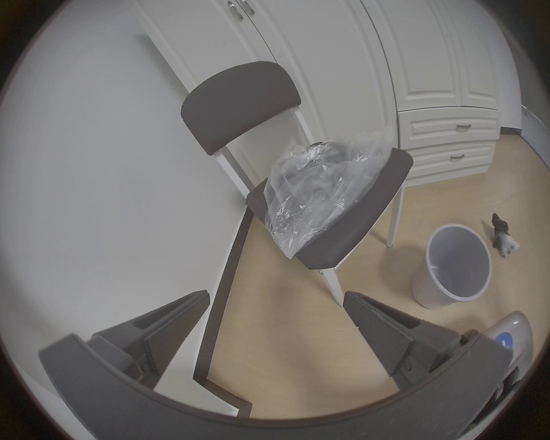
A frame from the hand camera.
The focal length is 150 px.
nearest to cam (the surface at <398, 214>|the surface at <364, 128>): The surface at <398, 214>
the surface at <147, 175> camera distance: 0.50 meters
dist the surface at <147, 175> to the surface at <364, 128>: 0.95 meters
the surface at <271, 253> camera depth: 0.84 meters
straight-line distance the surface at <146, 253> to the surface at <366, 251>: 0.92 meters
